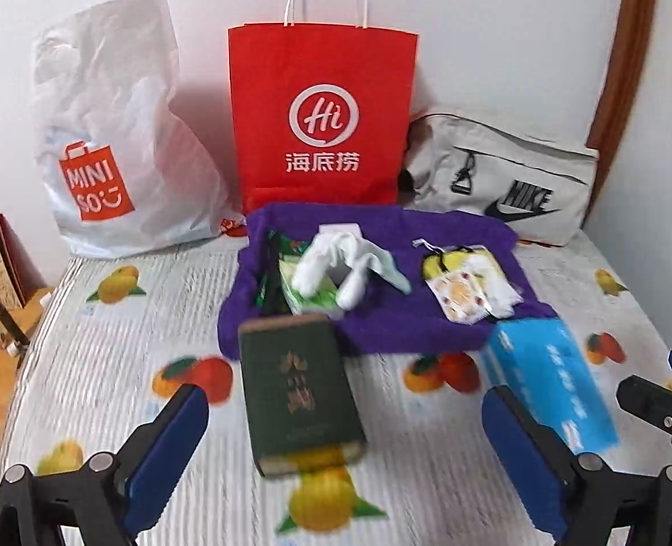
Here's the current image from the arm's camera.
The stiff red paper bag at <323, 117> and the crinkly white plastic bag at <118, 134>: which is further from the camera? The farther one is the stiff red paper bag.
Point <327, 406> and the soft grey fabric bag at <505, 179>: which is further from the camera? The farther one is the soft grey fabric bag at <505, 179>.
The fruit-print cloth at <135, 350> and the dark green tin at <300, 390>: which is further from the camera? The farther one is the fruit-print cloth.
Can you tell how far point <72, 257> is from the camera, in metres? It's roughly 0.417 metres from the lens.
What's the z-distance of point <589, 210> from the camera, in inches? Roughly 26.2 inches.
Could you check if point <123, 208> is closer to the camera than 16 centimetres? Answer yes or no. no
